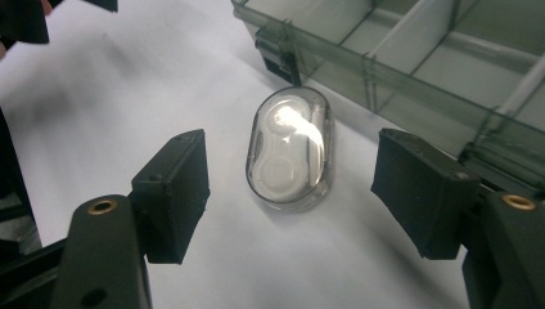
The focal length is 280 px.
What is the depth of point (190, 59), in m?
0.218
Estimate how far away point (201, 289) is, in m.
0.135
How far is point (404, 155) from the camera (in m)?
0.085
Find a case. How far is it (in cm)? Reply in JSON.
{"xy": [289, 148], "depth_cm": 13.2}
